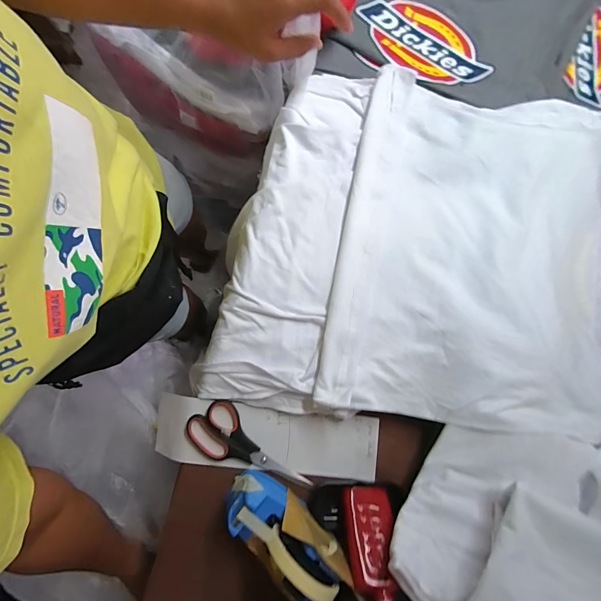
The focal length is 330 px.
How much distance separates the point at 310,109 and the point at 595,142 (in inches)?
16.21

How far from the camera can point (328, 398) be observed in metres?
0.398

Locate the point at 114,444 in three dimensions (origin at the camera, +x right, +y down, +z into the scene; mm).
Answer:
(-317, 245, 543)

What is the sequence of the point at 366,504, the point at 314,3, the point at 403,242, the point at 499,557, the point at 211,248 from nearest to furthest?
the point at 314,3 < the point at 499,557 < the point at 366,504 < the point at 403,242 < the point at 211,248

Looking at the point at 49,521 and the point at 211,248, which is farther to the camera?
the point at 211,248

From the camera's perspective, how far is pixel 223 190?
84.0 centimetres

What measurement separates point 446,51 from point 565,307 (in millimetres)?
444

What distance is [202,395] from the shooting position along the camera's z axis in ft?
1.403

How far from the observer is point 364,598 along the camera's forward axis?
0.339 metres

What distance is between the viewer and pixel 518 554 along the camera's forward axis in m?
0.318

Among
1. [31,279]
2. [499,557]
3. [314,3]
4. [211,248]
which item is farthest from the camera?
[211,248]

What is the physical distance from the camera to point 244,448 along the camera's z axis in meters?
0.418

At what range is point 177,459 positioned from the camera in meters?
0.415

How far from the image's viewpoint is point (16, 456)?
0.287 metres

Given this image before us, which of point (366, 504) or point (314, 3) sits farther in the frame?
point (366, 504)

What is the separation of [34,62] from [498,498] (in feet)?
1.799

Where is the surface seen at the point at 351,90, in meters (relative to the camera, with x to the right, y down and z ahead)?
(0.075, -0.314, 0.492)

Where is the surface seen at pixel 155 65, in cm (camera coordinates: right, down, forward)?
(-23.9, -38.7, 53.5)

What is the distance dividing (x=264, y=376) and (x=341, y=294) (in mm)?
147

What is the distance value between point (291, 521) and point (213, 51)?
26.07 inches

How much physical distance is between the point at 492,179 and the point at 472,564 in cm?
46.4

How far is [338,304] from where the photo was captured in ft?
1.419
